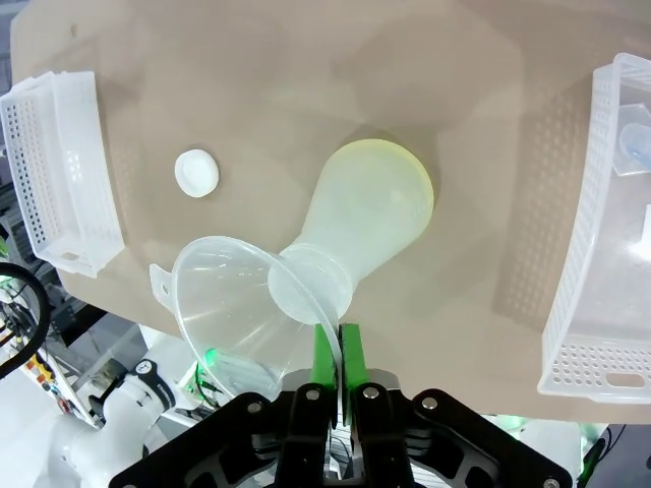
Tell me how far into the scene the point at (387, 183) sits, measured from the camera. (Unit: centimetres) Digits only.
27.1

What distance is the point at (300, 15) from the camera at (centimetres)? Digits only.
28.0

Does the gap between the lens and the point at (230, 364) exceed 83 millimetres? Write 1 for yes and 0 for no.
1

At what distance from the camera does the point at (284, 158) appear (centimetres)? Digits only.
35.0

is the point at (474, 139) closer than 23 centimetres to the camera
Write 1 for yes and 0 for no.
0

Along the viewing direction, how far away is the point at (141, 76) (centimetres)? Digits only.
35.9

